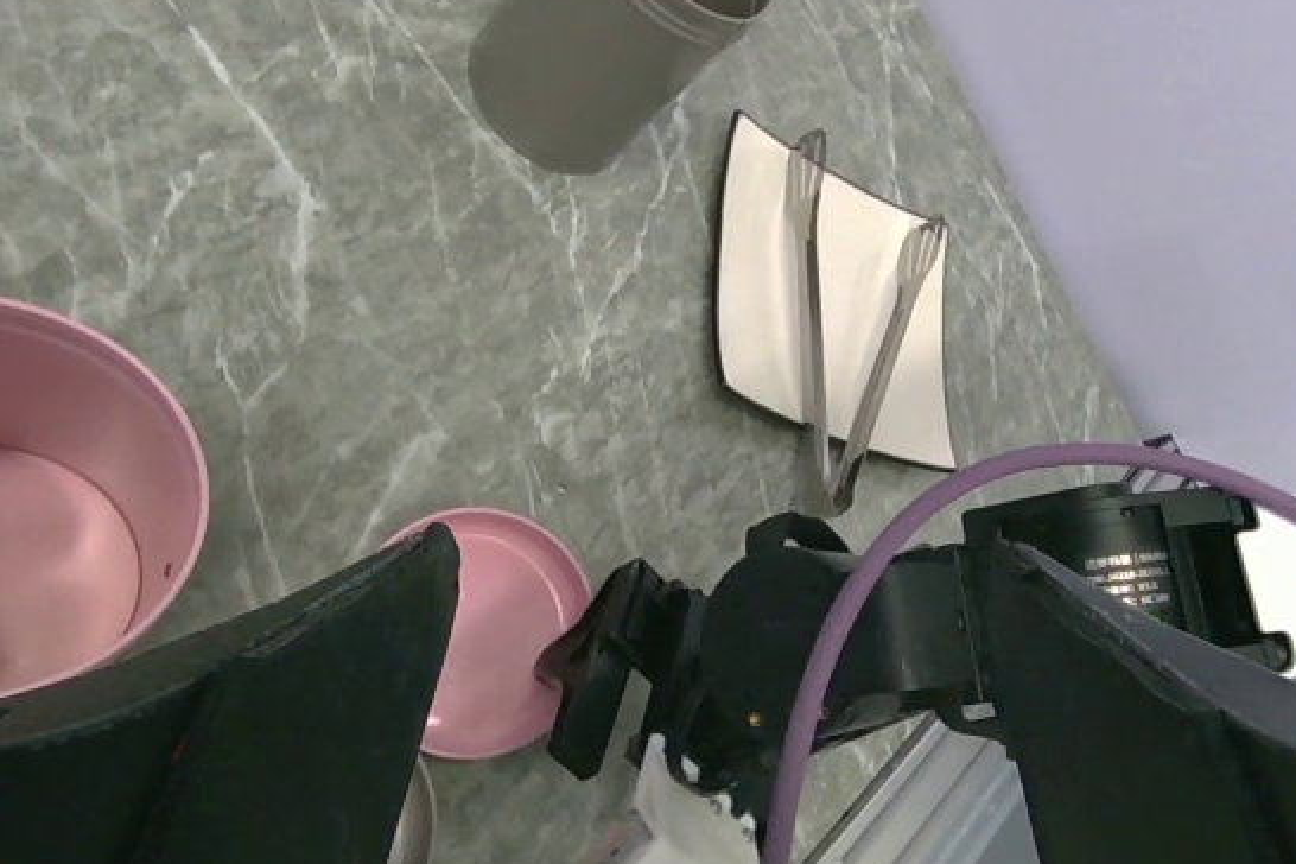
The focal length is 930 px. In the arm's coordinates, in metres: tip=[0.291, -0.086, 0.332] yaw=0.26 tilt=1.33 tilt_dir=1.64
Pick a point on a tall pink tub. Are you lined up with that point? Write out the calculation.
Tall pink tub: at (70, 511)
Spot straight below the gripper: (283, 717)
Gap right in the picture ~ -0.093 m
Gap up in the picture ~ 0.070 m
Picture right, in the arm's axes = (cos(yaw), sin(yaw)) = (cos(0.26), sin(0.26)) = (0.966, 0.257)
Picture up, in the arm's axes = (-sin(yaw), cos(yaw)) = (-0.257, 0.966)
Move = gap right * picture right + gap up * picture up = -0.093 * (0.966, 0.257) + 0.070 * (-0.257, 0.966) = (-0.108, 0.044) m
Target = tip + move = (0.291, -0.086) + (-0.108, 0.044) = (0.183, -0.042) m
Length of the move = sqrt((-0.108)**2 + 0.044**2) = 0.117 m
Lined up (within 0.02 m)? 0.117 >= 0.02, so no
